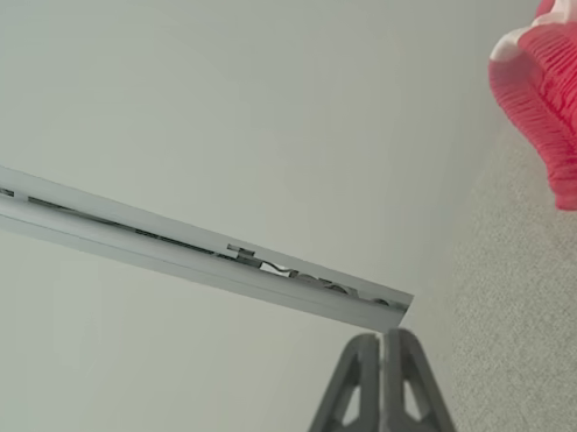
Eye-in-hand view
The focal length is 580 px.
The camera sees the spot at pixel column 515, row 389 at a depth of 0.24 meters.
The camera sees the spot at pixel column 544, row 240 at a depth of 0.26 meters.
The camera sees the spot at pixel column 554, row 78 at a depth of 0.19 meters.
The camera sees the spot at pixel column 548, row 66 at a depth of 0.19 meters.
